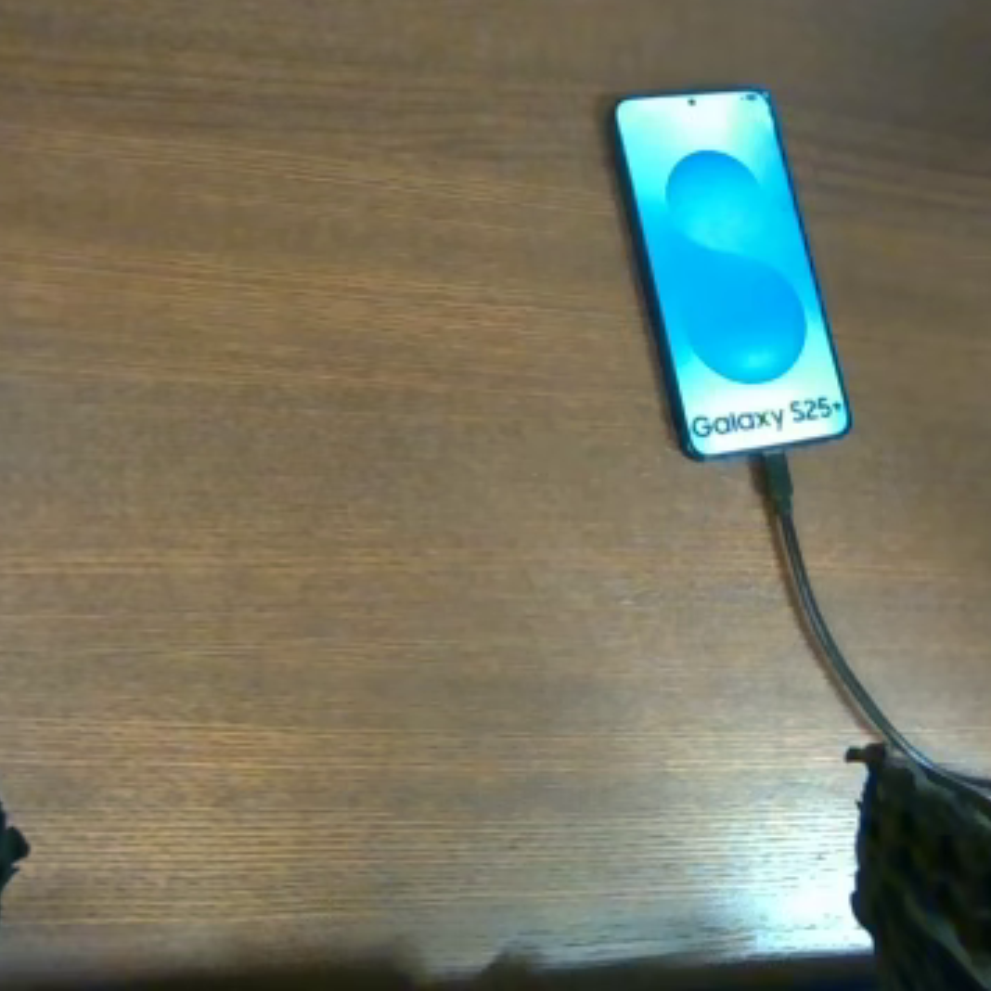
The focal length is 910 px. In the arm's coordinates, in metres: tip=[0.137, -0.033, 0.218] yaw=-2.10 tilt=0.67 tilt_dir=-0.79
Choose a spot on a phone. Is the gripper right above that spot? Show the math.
Phone: at (736, 307)
Spot straight below the gripper: (303, 706)
Error right in the picture ~ 0.171 m
Error up in the picture ~ 0.160 m
Picture right, in the arm's axes = (cos(yaw), sin(yaw)) = (cos(-2.10), sin(-2.10)) = (-0.505, -0.863)
Picture up, in the arm's axes = (-sin(yaw), cos(yaw)) = (0.863, -0.505)
Move = error right * picture right + error up * picture up = 0.171 * (-0.505, -0.863) + 0.160 * (0.863, -0.505) = (0.052, -0.228) m
Goal = tip + move = (0.137, -0.033) + (0.052, -0.228) = (0.189, -0.261) m
Length of the move = sqrt(0.052**2 + (-0.228)**2) = 0.234 m
Lined up (within 0.02 m)? 0.234 >= 0.02, so no
